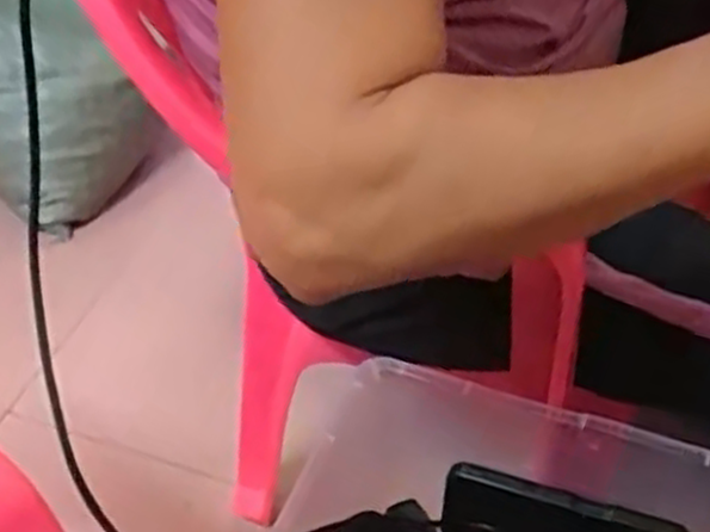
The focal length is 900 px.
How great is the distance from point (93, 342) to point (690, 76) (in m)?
0.940

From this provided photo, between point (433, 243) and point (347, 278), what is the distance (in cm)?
3.7

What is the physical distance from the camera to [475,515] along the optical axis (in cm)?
61.5

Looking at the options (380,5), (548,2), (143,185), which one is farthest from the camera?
(143,185)

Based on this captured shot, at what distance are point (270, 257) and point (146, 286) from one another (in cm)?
81.7

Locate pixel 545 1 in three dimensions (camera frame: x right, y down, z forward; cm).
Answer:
(11.2, -15.3, 52.6)

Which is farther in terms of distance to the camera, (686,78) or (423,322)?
(423,322)

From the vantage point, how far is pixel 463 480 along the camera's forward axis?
1.997 ft

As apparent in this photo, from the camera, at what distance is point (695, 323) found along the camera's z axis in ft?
1.710

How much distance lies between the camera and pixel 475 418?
1.917 feet

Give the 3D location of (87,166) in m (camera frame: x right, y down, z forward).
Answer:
(-0.342, -0.127, 1.190)

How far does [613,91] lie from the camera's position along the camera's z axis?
357 millimetres

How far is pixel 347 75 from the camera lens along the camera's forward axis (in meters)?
0.343

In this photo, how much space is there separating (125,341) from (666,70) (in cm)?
90.9

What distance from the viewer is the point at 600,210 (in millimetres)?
357

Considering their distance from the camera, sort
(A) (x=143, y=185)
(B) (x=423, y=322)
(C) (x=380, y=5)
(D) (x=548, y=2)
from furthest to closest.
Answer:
(A) (x=143, y=185) > (B) (x=423, y=322) > (D) (x=548, y=2) > (C) (x=380, y=5)

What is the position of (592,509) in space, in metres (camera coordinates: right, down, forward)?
(0.158, 0.162, 0.584)

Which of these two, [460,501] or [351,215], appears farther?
[460,501]

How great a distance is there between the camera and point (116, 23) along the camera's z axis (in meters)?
0.480

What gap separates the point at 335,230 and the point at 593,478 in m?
0.319

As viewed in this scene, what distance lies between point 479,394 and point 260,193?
0.273m

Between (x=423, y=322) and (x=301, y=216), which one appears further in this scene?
(x=423, y=322)

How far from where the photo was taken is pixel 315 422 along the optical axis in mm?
773
